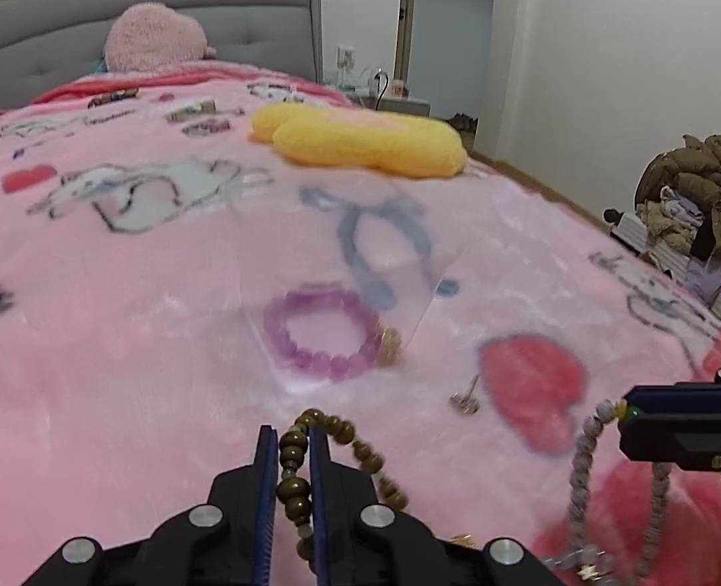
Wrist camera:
Input: Give the depth of the spot at (545, 439) relative to the camera.
Output: 6.9 in
Input: How far is the spot at (174, 256) from where the picture was taken?
Output: 10.5 in
Input: As seen in the photo, which lies farther from the camera: the spot at (106, 72) or the spot at (500, 90)?
Output: the spot at (500, 90)
Input: How much distance separates the camera from the spot at (471, 463)?
Output: 6.4 in
Input: Estimate the camera's range to the spot at (39, 37).
Output: 41.9 in
Input: Is it more than 10 in from the camera to the spot at (195, 120)?
Output: yes
Input: For the log: distance between the spot at (106, 72) and the spot at (471, 463)?
Output: 66.1 in
